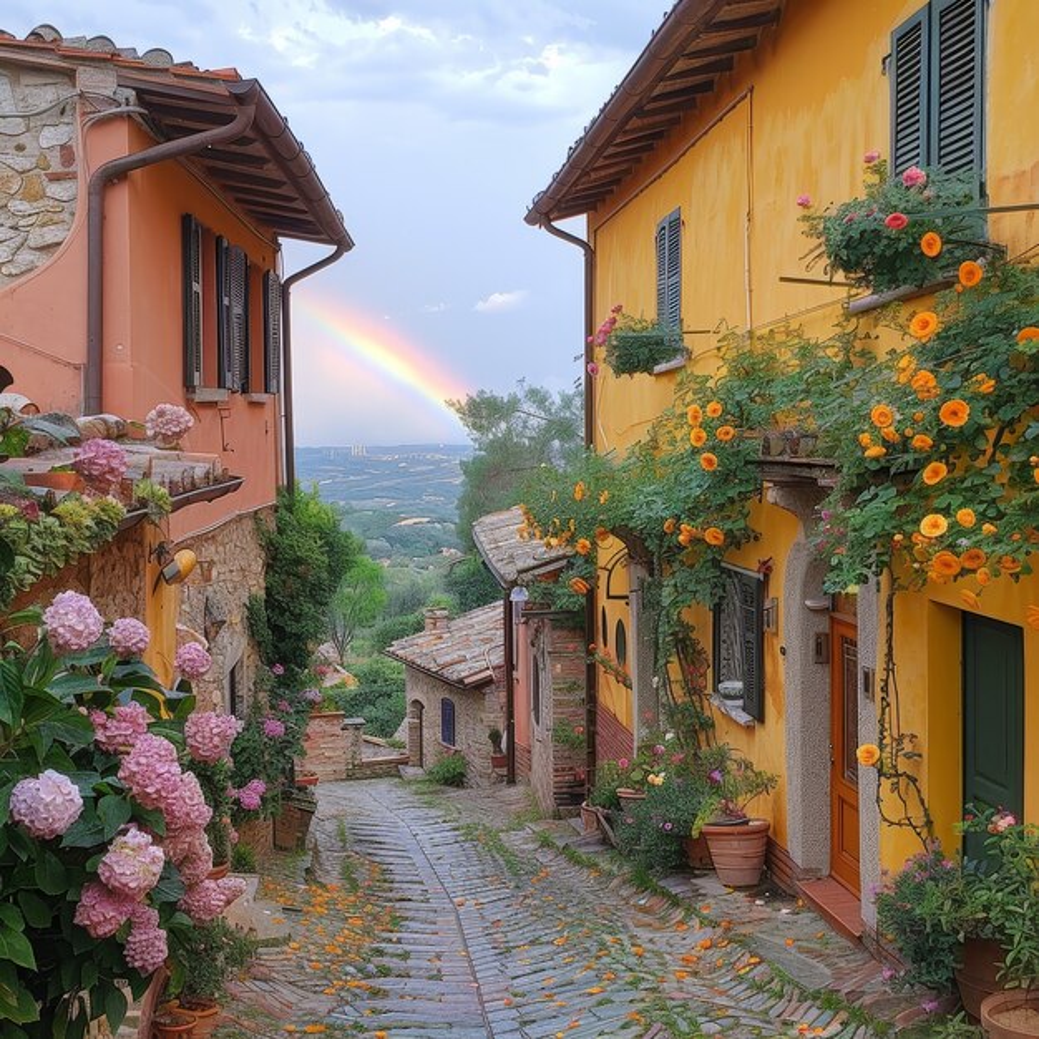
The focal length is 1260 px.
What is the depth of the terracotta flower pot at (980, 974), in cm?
544.9
